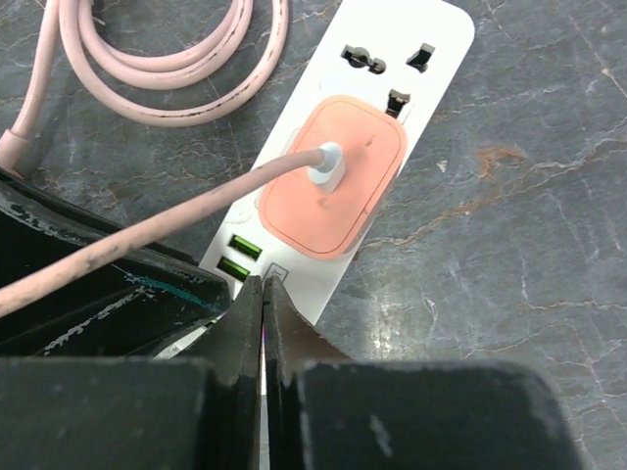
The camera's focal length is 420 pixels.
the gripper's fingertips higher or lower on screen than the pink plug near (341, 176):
lower
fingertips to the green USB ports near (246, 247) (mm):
16
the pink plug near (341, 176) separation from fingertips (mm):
46
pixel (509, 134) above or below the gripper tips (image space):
above
